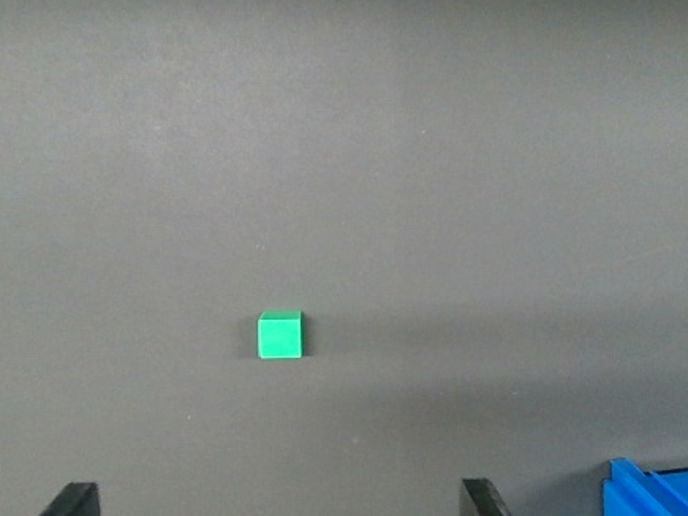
### Distance of pixel (x=79, y=225) from the lens?
[1] 33 centimeters
[2] 12 centimeters
[3] 55 centimeters
[4] 20 centimeters
[3] 55 centimeters

### Distance of pixel (x=320, y=53) from the lens?
[1] 197 centimeters
[2] 53 centimeters
[3] 28 centimeters
[4] 102 centimeters
[2] 53 centimeters

### Distance of pixel (x=573, y=276) from the lens?
[1] 17 centimeters
[2] 104 centimeters
[3] 31 centimeters
[4] 56 centimeters
[4] 56 centimeters

### Distance of pixel (x=397, y=467) from the lens?
[1] 15 centimeters
[2] 117 centimeters
[3] 29 centimeters
[4] 58 centimeters
[4] 58 centimeters

### Distance of pixel (x=152, y=493) from the lens?
[1] 29 centimeters
[2] 116 centimeters
[3] 233 centimeters
[4] 58 centimeters
[4] 58 centimeters

### Distance of pixel (x=535, y=333) from the lens?
[1] 57 centimeters
[2] 80 centimeters
[3] 112 centimeters
[1] 57 centimeters

### Tell me the distance from the viewpoint to pixel (x=440, y=255).
[1] 33 centimeters
[2] 19 centimeters
[3] 56 centimeters
[3] 56 centimeters

